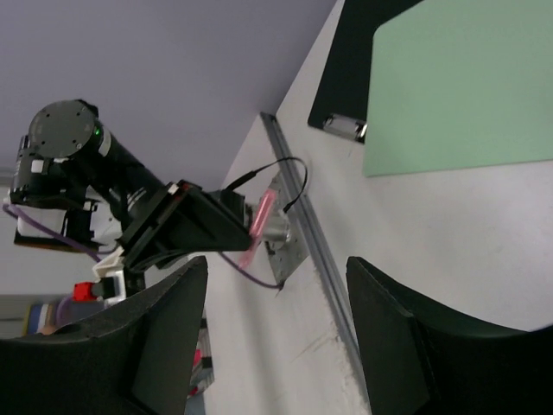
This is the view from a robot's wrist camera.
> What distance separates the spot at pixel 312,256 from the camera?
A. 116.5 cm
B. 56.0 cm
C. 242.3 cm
B
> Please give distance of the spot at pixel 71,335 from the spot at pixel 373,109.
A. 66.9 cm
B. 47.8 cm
B
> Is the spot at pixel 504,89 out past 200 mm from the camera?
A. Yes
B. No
A
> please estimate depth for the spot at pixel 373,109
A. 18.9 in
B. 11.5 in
A
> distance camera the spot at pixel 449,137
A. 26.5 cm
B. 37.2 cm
B
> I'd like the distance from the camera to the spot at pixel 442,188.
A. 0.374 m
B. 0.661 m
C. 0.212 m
A
